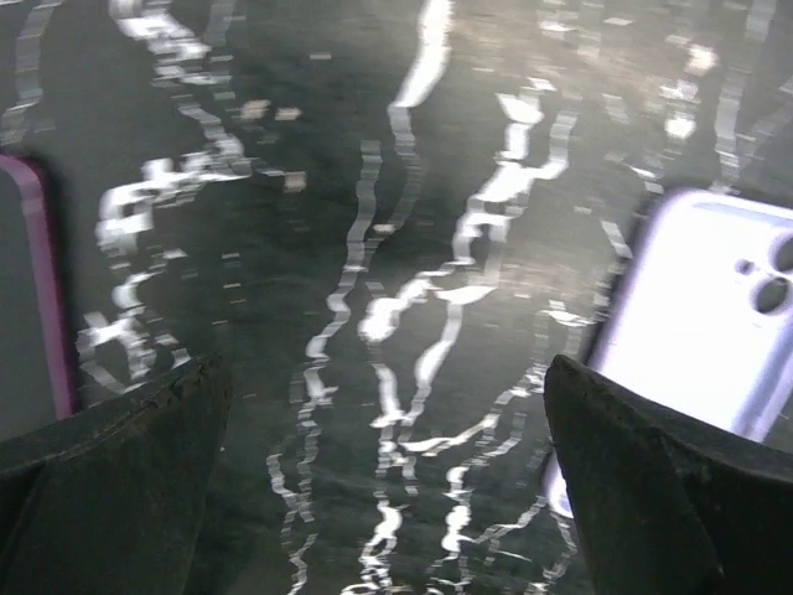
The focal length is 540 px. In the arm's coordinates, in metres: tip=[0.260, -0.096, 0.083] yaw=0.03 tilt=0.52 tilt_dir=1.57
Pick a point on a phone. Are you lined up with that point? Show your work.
Phone: at (741, 272)
Spot straight below the gripper: (385, 287)
Error right in the picture ≈ 0.138 m
Error up in the picture ≈ 0.008 m
Picture right, in the arm's axes = (cos(yaw), sin(yaw)) = (cos(0.03), sin(0.03)) = (1.000, 0.030)
Picture up, in the arm's axes = (-sin(yaw), cos(yaw)) = (-0.030, 1.000)
Move = error right × picture right + error up × picture up = 0.138 × (1.000, 0.030) + 0.008 × (-0.030, 1.000) = (0.138, 0.012) m
New position = tip + move = (0.260, -0.096) + (0.138, 0.012) = (0.398, -0.084) m
Distance to move = √(0.138² + 0.012²) = 0.139 m
Lined up (within 0.02 m)? 0.139 ≥ 0.02, so no
